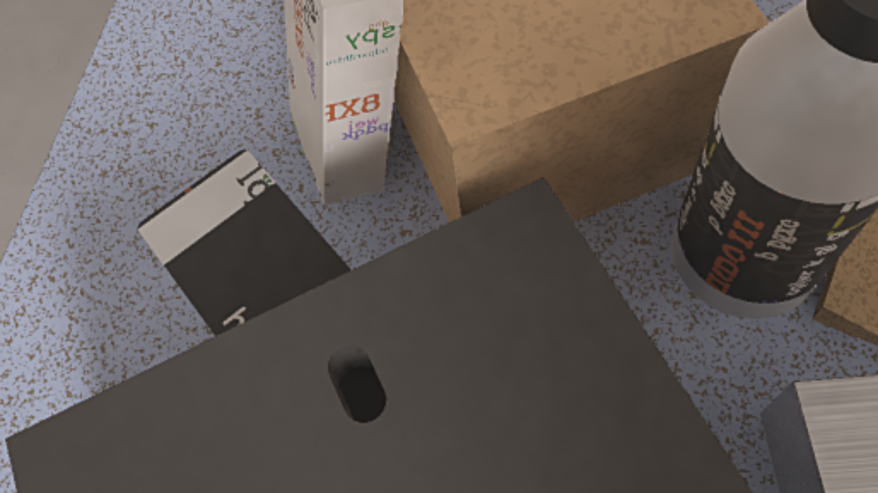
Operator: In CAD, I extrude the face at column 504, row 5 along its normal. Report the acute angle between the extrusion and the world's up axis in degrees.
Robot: 0°
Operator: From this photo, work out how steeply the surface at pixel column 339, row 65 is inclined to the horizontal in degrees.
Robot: 90°
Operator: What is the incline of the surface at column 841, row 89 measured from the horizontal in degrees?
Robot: 67°
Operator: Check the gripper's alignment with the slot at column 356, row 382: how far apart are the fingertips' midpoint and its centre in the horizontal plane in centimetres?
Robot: 6 centimeters
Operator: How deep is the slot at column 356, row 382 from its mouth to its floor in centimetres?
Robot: 2 centimeters
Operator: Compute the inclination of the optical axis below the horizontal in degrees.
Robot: 65°
